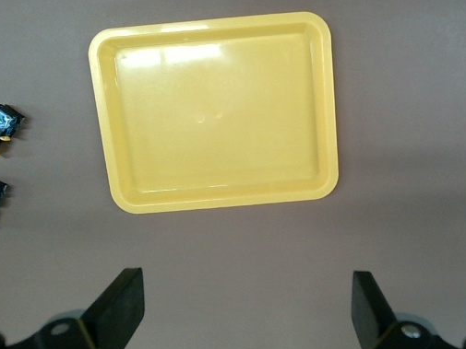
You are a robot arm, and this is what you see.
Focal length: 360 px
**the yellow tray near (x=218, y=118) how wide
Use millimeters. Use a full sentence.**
The breadth of the yellow tray near (x=218, y=118) is about 331mm.

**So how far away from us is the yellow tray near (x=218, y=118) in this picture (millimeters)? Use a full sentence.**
The image puts the yellow tray near (x=218, y=118) at a depth of 530mm.

